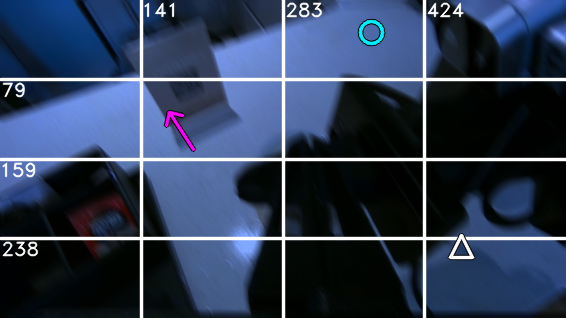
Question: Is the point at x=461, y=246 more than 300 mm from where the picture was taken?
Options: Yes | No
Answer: Yes

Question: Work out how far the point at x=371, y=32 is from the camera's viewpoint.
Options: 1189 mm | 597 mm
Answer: 597 mm

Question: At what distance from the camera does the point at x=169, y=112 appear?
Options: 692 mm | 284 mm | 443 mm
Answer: 443 mm

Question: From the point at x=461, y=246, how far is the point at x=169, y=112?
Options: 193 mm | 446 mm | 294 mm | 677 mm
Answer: 446 mm

